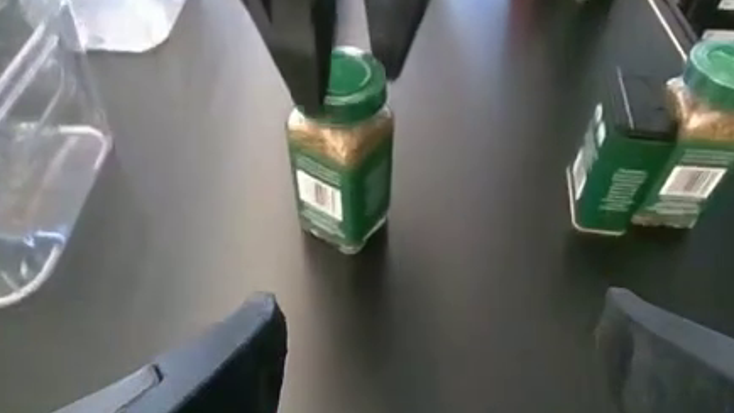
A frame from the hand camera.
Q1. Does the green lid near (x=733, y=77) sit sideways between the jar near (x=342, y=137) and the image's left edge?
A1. no

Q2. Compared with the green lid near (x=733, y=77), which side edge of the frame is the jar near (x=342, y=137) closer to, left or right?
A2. left

